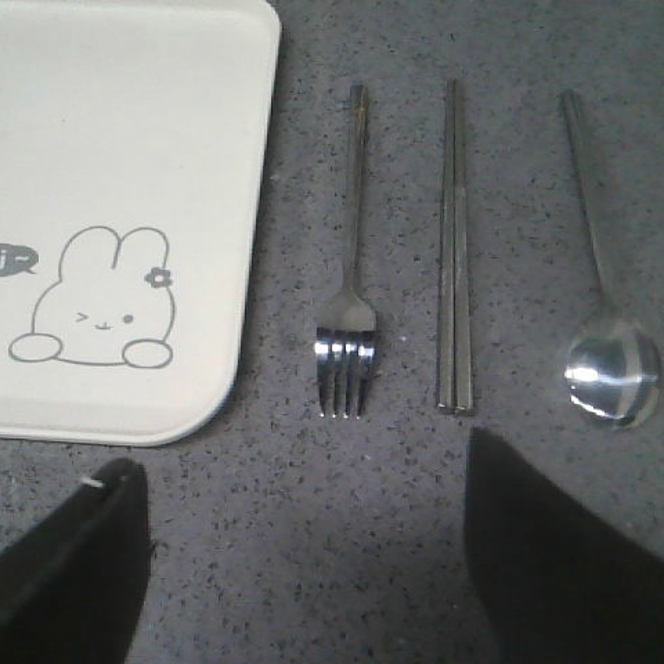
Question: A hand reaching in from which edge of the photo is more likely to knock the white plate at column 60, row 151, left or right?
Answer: left

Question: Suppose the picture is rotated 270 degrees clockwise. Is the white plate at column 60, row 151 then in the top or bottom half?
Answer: bottom

